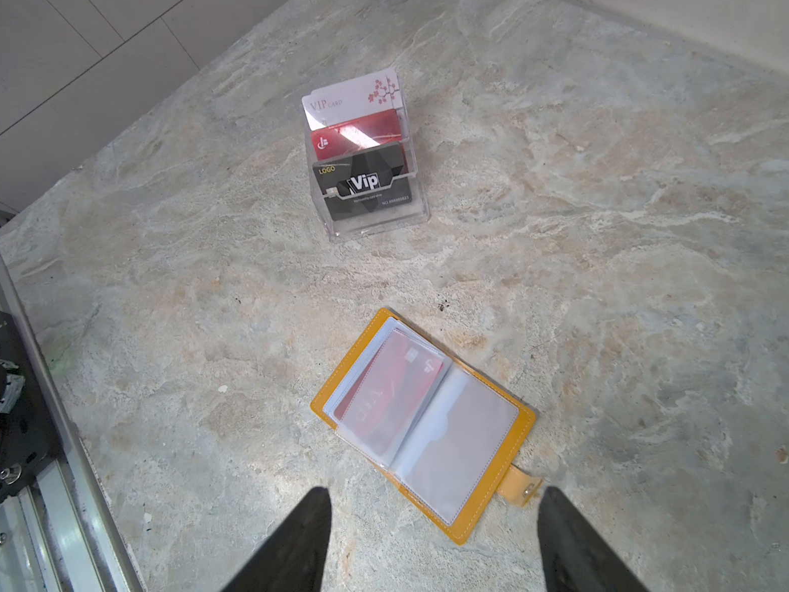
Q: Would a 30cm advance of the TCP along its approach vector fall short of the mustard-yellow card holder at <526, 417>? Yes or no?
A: No
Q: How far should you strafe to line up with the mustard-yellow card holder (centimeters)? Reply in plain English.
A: I'd say 7.9cm to the right.
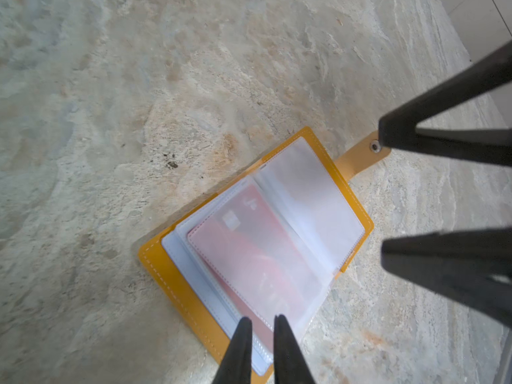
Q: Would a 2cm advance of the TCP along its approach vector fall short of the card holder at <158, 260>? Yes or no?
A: Yes
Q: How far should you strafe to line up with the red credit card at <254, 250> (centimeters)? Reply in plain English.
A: I'd say 0.3cm to the left.
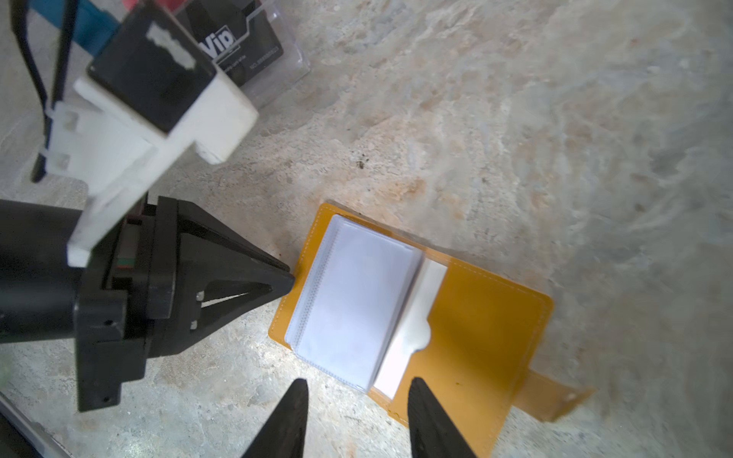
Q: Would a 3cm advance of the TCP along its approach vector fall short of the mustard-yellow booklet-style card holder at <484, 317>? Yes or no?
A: Yes
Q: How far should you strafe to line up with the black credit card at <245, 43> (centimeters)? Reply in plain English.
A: I'd say 8.1cm to the left.
